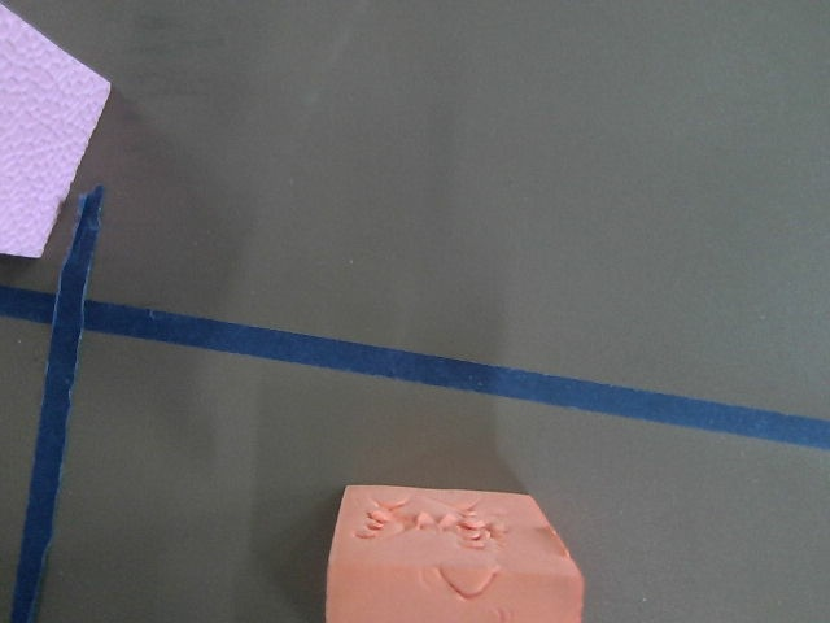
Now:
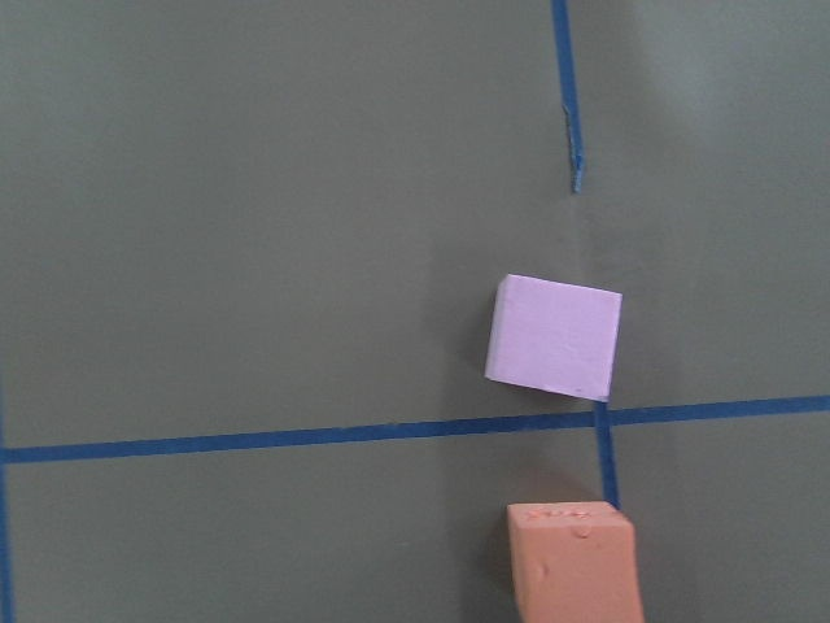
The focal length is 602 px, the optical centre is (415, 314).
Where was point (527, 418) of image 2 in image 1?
out of view
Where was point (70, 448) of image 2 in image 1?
out of view
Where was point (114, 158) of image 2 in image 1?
out of view
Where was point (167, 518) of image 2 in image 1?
out of view
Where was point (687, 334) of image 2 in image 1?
[278, 191]
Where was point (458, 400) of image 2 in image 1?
out of view
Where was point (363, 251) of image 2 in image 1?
out of view
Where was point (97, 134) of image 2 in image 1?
out of view
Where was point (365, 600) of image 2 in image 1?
out of view
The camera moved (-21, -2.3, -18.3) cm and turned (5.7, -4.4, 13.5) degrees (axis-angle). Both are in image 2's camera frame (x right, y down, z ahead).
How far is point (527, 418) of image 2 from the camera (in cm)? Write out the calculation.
Match in image 1: out of view, so can't triangulate
Depth by eye: about 38.5 cm
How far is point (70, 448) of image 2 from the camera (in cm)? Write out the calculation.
Match in image 1: out of view, so can't triangulate
Depth by eye: about 39.7 cm
